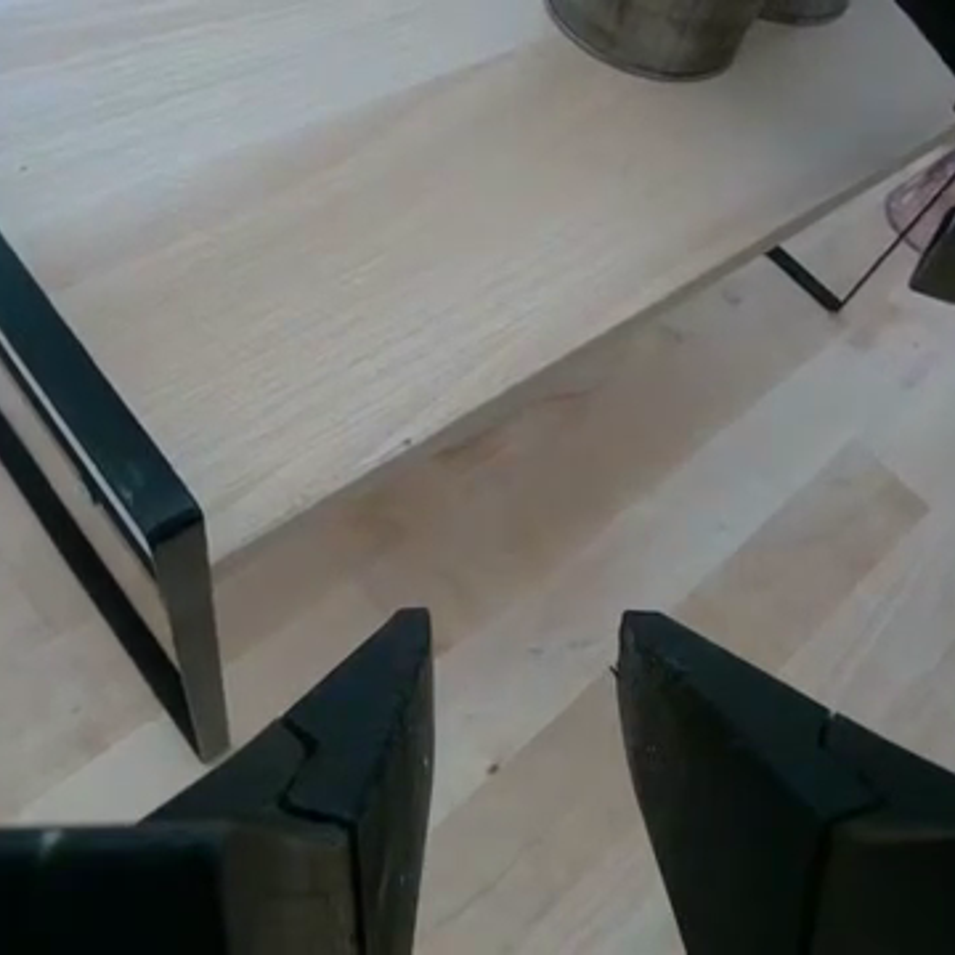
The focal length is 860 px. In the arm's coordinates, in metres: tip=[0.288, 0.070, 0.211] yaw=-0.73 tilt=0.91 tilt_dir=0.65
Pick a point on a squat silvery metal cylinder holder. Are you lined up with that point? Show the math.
Squat silvery metal cylinder holder: pixel (659, 38)
Going straight down, the gripper lands at: (319, 863)
Offset right in the picture ~ 0.079 m
Offset up in the picture ~ 0.241 m
Picture right, in the arm's axes = (cos(yaw), sin(yaw)) = (cos(-0.73), sin(-0.73)) = (0.745, -0.667)
Picture up, in the arm's axes = (-sin(yaw), cos(yaw)) = (0.667, 0.745)
Move = offset right * picture right + offset up * picture up = 0.079 * (0.745, -0.667) + 0.241 * (0.667, 0.745) = (0.220, 0.127) m
Goal = tip + move = (0.288, 0.070) + (0.220, 0.127) = (0.508, 0.197) m
Length of the move = sqrt(0.220**2 + 0.127**2) = 0.254 m
Lined up (within 0.02 m)? 0.254 >= 0.02, so no
